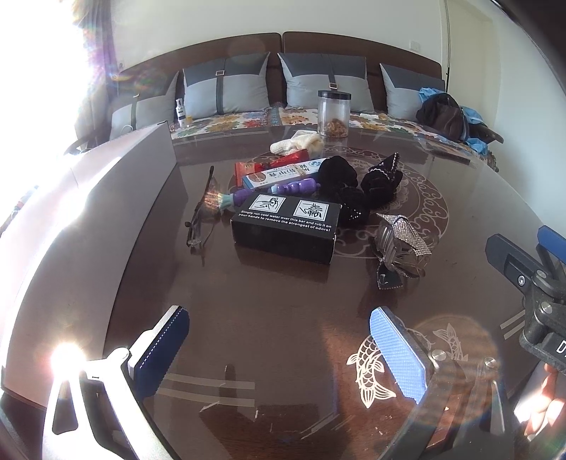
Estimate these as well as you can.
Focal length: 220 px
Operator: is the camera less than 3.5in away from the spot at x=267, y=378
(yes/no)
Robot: No.
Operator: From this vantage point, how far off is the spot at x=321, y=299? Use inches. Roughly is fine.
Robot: 7in.
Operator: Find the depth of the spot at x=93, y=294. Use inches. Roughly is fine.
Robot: 6in.
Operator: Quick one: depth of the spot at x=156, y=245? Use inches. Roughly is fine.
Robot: 9in.
